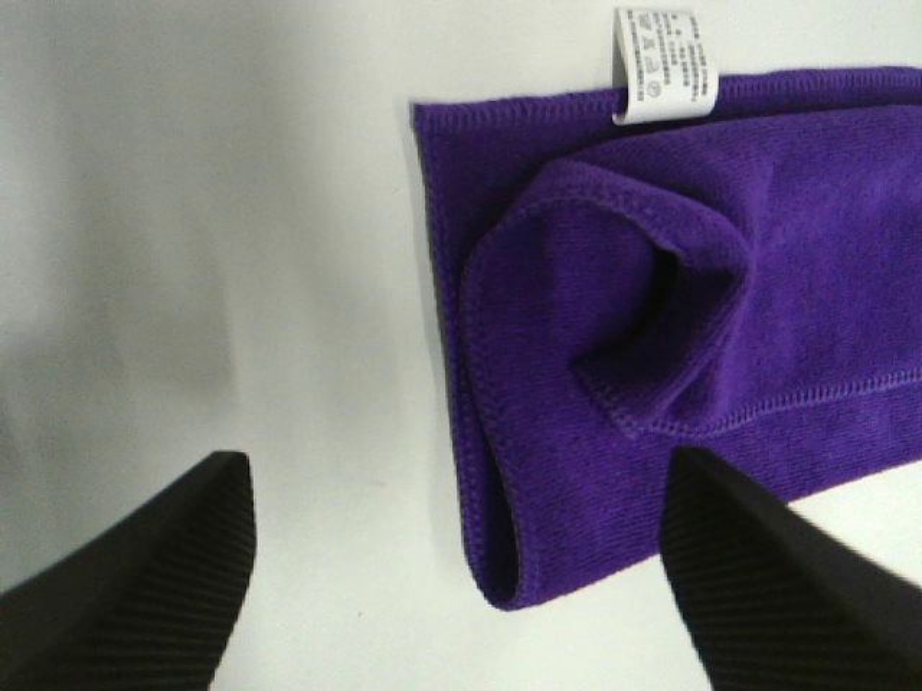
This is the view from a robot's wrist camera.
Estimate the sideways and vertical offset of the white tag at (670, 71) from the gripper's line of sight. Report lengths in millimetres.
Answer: 54 mm to the right and 66 mm up.
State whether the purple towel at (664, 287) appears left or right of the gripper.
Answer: Right.
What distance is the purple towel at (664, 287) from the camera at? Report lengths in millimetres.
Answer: Roughly 186 mm.
